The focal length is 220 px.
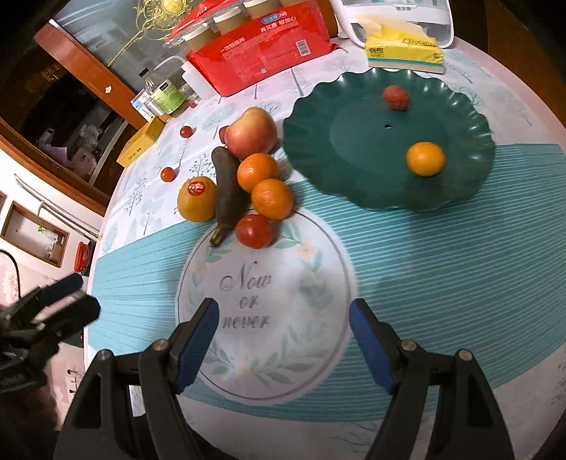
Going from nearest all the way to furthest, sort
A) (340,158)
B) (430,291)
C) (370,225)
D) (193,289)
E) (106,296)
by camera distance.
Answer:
1. (430,291)
2. (370,225)
3. (340,158)
4. (193,289)
5. (106,296)

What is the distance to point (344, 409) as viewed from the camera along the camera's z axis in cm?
12.8

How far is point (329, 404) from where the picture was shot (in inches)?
5.29

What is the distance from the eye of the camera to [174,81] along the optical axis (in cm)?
43.5

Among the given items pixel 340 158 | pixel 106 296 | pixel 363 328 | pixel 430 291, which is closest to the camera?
pixel 363 328

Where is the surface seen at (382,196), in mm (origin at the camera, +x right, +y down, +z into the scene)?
(82, -39, 164)

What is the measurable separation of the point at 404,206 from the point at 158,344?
0.172 metres

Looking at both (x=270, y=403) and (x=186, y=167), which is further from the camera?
(x=186, y=167)

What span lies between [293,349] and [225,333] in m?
0.071

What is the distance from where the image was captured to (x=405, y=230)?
161mm

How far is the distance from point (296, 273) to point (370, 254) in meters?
0.066

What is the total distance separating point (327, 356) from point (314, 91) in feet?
1.027

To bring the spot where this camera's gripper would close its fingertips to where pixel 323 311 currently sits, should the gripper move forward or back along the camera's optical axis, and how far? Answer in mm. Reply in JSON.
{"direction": "forward", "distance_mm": 37}

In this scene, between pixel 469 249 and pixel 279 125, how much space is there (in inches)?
10.96

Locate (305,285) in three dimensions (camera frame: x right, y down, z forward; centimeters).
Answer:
(1.8, 3.6, 18.1)

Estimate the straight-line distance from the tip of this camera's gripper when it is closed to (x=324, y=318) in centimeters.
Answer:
5.2

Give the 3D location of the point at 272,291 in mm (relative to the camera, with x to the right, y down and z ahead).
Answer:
(-11, 43, 191)

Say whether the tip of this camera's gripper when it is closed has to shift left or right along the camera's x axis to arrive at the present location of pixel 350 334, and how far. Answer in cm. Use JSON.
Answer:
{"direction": "right", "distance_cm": 4.9}

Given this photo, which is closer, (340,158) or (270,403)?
(270,403)

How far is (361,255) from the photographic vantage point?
17.0cm

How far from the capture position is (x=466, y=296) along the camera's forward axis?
0.395 feet

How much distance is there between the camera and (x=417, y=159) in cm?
14.8

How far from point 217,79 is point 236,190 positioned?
332 mm

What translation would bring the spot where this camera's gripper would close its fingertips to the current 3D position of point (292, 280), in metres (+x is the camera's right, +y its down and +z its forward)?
(0.006, -0.004, 0.058)

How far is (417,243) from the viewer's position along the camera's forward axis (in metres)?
0.154

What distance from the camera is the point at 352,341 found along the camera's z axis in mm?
148

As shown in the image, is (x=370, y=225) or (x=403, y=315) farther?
(x=370, y=225)
